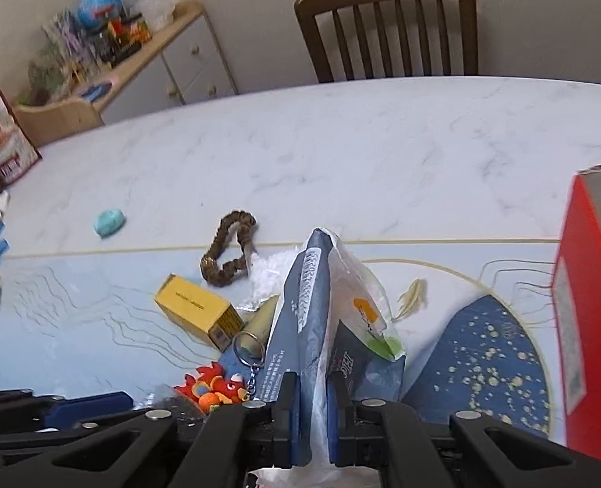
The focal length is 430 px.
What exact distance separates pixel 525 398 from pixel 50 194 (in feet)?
2.297

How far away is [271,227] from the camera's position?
417 millimetres

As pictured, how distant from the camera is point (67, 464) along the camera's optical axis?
6.4cm

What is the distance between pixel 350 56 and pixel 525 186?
869mm

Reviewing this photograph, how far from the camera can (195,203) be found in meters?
0.480

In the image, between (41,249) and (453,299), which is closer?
(453,299)

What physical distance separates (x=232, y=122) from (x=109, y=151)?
0.227m

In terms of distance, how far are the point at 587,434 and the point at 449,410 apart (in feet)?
0.313

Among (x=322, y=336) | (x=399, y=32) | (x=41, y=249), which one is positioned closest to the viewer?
(x=322, y=336)

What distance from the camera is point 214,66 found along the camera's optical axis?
47.44 inches

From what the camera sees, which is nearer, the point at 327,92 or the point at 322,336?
the point at 322,336

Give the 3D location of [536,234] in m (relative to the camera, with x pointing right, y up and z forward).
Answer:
(0.196, 0.011, 0.326)

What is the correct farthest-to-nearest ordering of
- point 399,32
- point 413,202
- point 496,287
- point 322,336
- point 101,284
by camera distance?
point 399,32, point 101,284, point 413,202, point 496,287, point 322,336

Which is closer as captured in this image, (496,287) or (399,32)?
(496,287)

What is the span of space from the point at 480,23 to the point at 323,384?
1.215 meters

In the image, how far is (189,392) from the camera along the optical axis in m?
0.285

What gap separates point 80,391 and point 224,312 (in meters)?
0.165

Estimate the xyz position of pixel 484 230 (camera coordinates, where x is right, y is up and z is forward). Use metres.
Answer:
(0.154, 0.013, 0.345)

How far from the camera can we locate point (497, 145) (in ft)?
1.358

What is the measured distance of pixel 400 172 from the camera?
16.67 inches

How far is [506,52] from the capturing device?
106.6cm

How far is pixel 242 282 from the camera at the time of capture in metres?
0.377

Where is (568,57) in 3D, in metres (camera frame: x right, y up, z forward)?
(0.771, 0.562, 1.015)
